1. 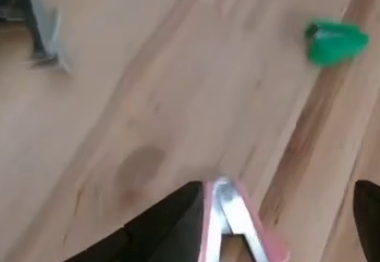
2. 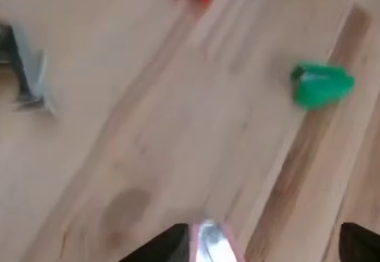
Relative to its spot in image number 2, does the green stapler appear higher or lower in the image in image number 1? higher
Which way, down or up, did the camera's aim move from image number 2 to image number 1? down
